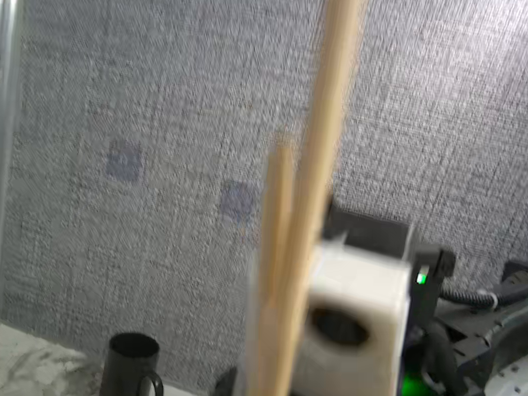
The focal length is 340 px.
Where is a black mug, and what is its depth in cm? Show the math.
Location: (130, 376)
Opposite edges: (103, 374), (156, 374)
Apparent size = 156 − 103 = 53 px
True size ≈ 8.0 cm
Depth = focal length × true size / apparent size = 340 × 8.0 / 53 = 51.3 cm
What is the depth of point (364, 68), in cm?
54.8
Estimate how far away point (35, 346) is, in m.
0.597
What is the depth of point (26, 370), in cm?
54.2
